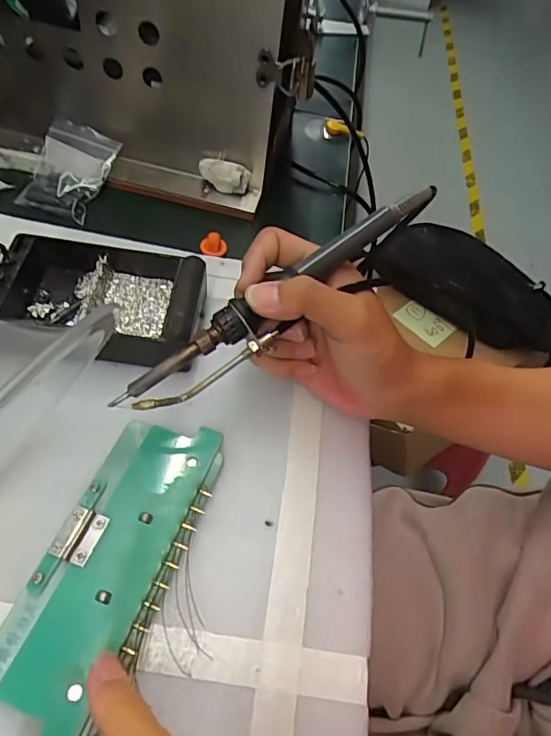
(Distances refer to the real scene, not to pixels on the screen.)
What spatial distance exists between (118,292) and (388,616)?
0.30 m

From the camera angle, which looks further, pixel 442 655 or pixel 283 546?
pixel 442 655

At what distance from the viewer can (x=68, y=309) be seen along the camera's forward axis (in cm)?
32.3

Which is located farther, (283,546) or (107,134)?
(107,134)

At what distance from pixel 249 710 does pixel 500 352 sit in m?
0.58

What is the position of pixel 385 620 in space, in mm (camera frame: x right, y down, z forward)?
(80, 182, 358)

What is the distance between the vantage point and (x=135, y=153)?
16.57 inches

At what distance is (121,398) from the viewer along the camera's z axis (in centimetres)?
25.9

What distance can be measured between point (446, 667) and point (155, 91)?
18.31 inches

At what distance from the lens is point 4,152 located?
1.342 ft

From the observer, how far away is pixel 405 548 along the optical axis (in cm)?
37.3

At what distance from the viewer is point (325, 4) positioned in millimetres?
605

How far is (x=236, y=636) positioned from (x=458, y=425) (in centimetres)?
18.6

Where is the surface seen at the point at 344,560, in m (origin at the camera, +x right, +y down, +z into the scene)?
(0.037, 0.104, 0.267)

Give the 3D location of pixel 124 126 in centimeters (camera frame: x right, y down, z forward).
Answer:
(-12.3, -19.7, 40.4)

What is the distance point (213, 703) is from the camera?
0.727 ft

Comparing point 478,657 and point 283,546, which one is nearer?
point 283,546

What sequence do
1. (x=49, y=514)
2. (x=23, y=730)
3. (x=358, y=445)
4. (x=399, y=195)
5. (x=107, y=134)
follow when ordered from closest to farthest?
(x=23, y=730) < (x=49, y=514) < (x=358, y=445) < (x=107, y=134) < (x=399, y=195)

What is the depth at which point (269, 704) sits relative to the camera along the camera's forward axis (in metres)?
0.22

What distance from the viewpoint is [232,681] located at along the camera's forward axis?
0.23 m

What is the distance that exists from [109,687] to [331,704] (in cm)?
10.1

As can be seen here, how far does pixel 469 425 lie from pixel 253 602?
6.92 inches

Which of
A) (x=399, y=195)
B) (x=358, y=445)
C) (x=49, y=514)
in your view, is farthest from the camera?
(x=399, y=195)
